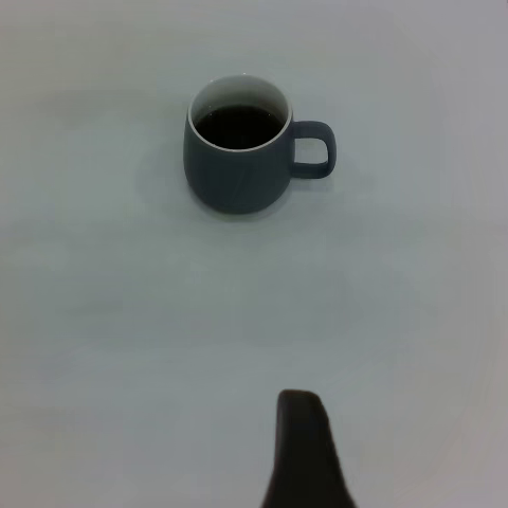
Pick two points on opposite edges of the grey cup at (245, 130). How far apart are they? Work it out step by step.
True span ≈ 11.0 cm
Edges: (219, 79), (280, 195)
Span in the image = √((280 - 219)² + (195 - 79)²) = 131 px
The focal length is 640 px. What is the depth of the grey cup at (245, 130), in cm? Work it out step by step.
Distance = focal length · true span / span in the image = 640 · 11.0 / 131 = 53.7 cm
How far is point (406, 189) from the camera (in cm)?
56.0
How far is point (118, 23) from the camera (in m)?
0.670
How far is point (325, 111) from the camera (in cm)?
60.5
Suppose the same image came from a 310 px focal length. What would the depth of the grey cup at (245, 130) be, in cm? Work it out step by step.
Distance = focal length · true span / span in the image = 310 · 11.0 / 131 = 26.0 cm
